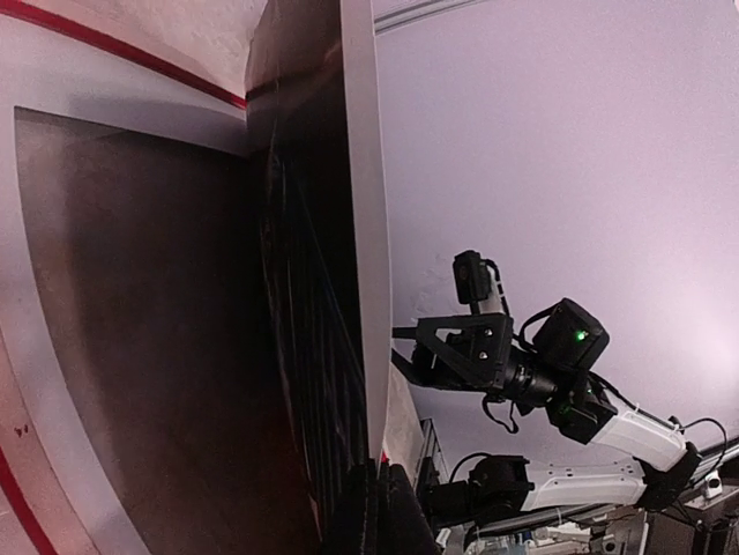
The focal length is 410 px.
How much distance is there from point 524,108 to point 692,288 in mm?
448

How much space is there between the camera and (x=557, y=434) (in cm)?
67.9

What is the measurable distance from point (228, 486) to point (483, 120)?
0.648m

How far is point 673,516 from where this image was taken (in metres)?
0.569

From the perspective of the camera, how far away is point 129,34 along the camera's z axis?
0.194m

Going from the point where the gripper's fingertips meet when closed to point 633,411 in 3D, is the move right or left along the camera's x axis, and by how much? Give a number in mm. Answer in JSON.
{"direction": "right", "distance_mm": 321}

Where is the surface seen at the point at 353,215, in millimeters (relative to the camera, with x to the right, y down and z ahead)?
(-3, -12, 80)

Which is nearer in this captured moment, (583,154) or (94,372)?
(94,372)

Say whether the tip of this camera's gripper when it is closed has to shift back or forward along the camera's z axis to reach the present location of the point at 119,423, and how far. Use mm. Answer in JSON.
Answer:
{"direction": "forward", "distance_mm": 49}

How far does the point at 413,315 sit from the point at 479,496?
329mm

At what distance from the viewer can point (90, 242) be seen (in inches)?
6.08

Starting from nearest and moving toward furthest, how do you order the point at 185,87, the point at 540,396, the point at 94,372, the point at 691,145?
the point at 94,372, the point at 185,87, the point at 540,396, the point at 691,145

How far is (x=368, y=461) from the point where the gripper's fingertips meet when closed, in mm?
13

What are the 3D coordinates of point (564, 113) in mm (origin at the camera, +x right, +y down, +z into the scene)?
(332, -282, 608)

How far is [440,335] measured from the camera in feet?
1.159

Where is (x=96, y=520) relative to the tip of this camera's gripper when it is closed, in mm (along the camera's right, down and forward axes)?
(-107, 43, 18)

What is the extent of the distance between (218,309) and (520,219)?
1.795 ft

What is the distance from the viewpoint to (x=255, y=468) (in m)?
0.222

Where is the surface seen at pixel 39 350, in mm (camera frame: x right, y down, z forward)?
(-123, 27, 115)

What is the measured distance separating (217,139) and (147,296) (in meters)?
0.150

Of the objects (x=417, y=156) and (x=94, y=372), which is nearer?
(x=94, y=372)

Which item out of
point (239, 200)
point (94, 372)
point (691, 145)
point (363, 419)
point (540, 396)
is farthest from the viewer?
point (691, 145)

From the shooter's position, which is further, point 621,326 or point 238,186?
point 621,326

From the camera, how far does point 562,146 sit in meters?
0.616

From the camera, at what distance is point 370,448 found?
8.6 centimetres

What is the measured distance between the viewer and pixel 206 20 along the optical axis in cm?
31.2

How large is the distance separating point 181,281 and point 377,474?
0.173 metres
